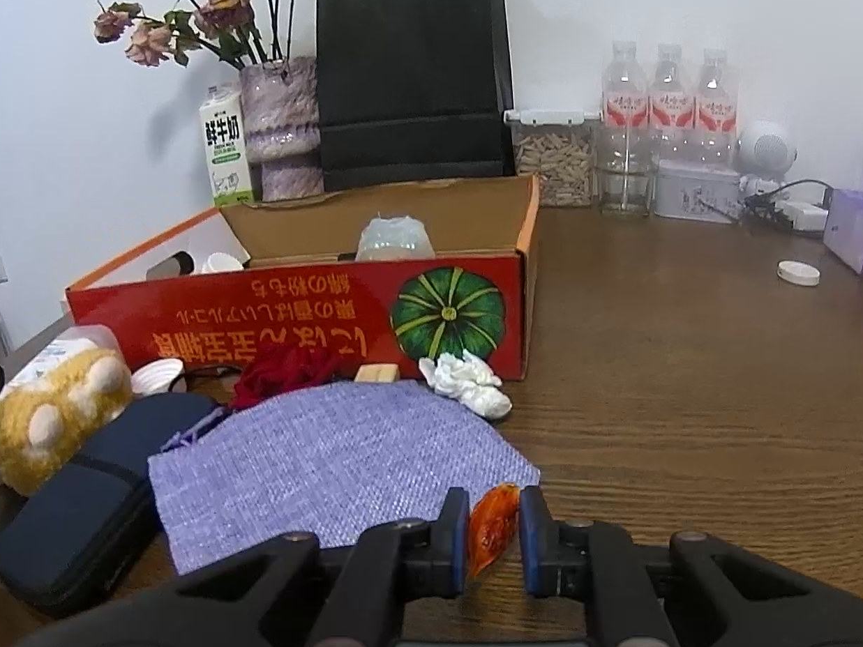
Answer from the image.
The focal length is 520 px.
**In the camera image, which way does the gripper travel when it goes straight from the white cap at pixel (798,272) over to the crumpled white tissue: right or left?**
Left.

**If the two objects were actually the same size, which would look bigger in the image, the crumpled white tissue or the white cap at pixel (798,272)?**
The crumpled white tissue.

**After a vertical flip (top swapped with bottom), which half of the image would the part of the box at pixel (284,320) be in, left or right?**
Left.

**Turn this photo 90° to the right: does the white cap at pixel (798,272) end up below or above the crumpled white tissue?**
Below.

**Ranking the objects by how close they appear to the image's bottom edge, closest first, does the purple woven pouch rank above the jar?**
Yes.

